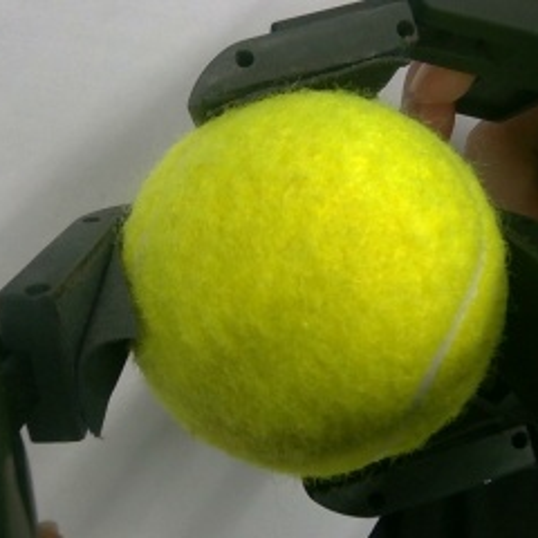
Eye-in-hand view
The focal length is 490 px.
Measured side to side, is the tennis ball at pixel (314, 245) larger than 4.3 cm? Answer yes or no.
Yes
